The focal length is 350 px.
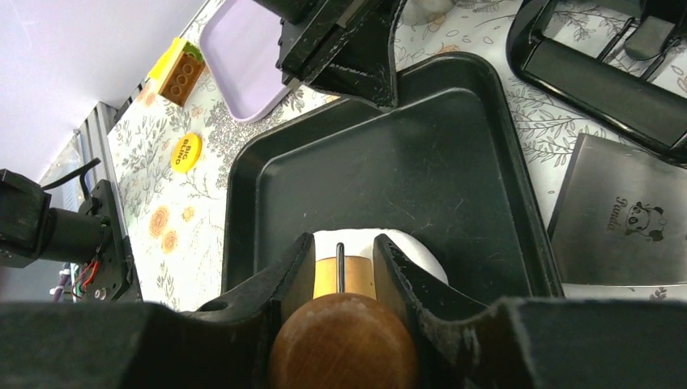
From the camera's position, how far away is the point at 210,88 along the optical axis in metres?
0.441

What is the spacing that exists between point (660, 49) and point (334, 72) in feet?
0.585

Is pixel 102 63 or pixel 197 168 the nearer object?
pixel 197 168

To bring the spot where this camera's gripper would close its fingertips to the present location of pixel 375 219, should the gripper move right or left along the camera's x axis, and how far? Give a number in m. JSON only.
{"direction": "right", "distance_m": 0.022}

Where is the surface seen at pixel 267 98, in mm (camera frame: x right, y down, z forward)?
(-83, -105, 368)

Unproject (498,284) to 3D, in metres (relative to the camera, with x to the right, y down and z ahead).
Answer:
(0.089, 0.050, 0.205)

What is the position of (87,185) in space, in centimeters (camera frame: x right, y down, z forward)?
(-40.6, -2.1, 54.4)

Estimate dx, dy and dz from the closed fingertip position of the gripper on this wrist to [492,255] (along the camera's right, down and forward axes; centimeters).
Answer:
(8.9, 1.6, 6.2)

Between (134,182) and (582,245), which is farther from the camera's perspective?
(134,182)

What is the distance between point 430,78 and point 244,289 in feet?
0.720

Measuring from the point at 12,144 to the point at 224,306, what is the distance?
2.580 feet

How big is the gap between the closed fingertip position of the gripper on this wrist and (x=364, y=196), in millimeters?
125

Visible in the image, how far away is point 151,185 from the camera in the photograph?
1.459ft

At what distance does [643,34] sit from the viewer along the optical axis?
0.181 meters

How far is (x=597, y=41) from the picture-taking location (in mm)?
216

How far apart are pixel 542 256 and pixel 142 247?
417 millimetres

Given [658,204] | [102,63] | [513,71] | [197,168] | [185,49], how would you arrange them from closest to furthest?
[658,204] < [513,71] < [197,168] < [185,49] < [102,63]

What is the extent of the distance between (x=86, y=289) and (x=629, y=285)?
544 millimetres

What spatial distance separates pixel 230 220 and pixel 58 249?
9.92 inches

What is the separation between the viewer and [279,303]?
0.254 feet

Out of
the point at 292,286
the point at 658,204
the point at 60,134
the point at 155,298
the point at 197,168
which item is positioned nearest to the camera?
the point at 292,286

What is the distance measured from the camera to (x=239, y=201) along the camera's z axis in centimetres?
32.1

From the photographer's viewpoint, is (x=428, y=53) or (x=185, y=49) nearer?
(x=428, y=53)

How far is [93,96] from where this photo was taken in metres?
0.626

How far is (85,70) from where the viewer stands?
1.940ft

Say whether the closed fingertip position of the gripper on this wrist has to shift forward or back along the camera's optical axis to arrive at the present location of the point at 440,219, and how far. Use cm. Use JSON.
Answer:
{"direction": "forward", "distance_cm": 8.5}

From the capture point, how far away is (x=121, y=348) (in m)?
0.032
